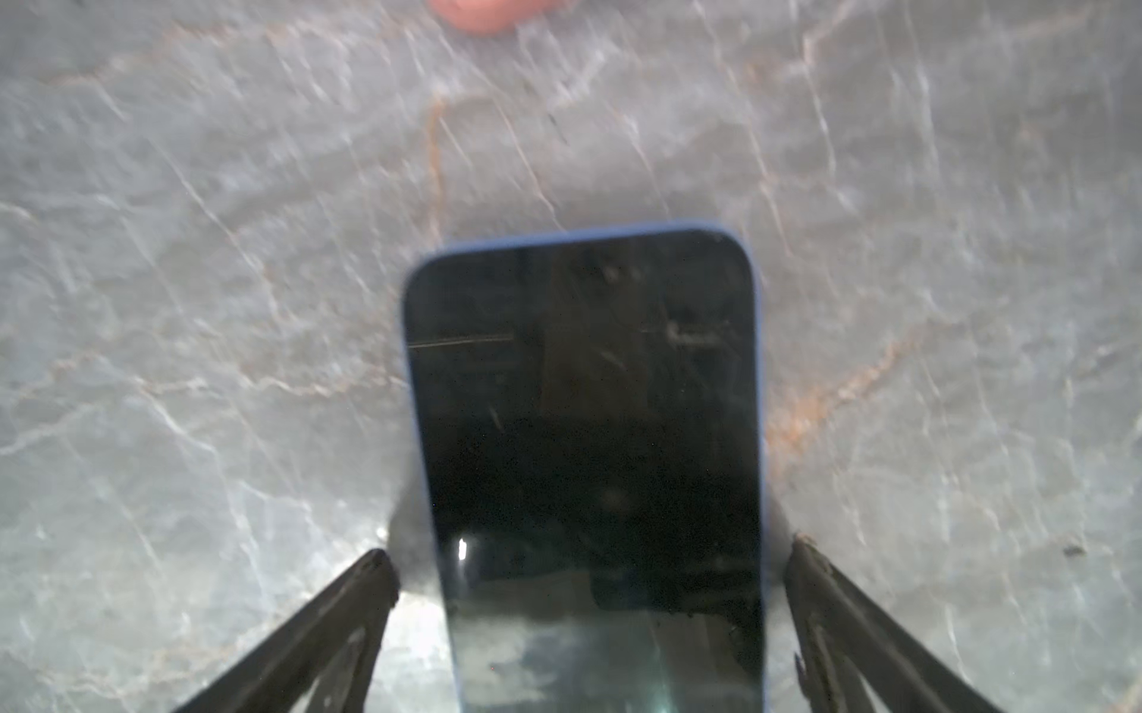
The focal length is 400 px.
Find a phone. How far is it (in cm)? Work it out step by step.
Position in the image: (584, 352)
Endpoints: (426, 475), (760, 465)
Apparent size = sqrt((760 - 426)**2 + (475 - 465)**2) = 334 px
True size ~ 7.0 cm
Distance from the camera = focal length * true size / apparent size = 400 * 7.0 / 334 = 8.4 cm
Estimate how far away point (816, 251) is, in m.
0.087
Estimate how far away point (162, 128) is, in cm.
8.4
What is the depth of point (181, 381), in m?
0.092
